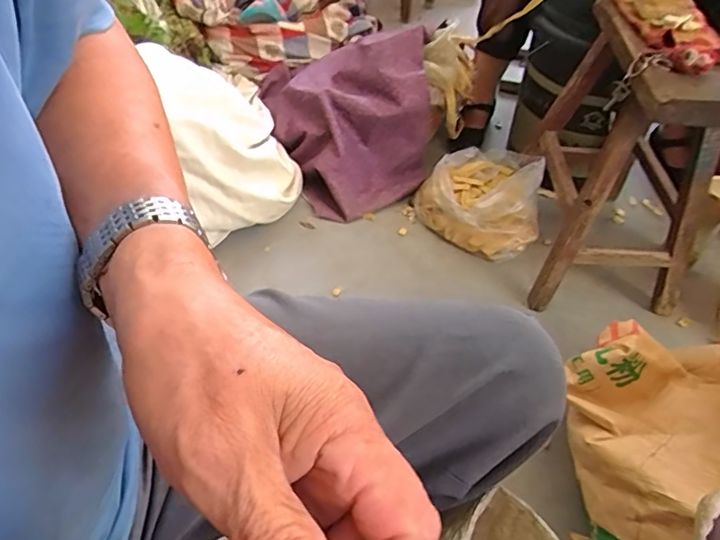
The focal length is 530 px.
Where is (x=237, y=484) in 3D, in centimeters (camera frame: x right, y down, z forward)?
(-3.4, 5.9, 14.6)

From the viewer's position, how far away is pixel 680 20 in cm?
82.2

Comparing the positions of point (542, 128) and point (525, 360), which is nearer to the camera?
point (525, 360)

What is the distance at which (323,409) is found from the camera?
0.16m

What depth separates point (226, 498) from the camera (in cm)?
14.6

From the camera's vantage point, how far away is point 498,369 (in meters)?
0.37

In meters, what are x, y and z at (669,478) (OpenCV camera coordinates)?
(0.326, 0.219, 0.559)

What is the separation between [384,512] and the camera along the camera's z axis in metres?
0.15

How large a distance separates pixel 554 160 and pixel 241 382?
0.99m

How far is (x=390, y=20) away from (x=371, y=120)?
960 millimetres

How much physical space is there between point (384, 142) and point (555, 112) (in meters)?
0.36

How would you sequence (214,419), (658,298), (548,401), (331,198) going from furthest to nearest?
(331,198) → (658,298) → (548,401) → (214,419)

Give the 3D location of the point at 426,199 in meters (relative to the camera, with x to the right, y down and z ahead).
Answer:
(0.141, -0.151, 1.129)

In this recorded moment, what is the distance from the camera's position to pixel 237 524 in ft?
0.48

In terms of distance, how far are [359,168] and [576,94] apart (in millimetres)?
460

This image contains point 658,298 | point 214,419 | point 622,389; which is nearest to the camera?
point 214,419

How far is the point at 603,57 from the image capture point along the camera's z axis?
888 millimetres

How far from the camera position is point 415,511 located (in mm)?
154

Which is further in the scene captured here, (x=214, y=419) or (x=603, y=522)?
(x=603, y=522)

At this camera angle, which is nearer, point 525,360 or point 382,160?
point 525,360

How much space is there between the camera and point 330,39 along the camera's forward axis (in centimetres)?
159.0

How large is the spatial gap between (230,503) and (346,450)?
35mm

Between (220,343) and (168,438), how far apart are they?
3.1 cm
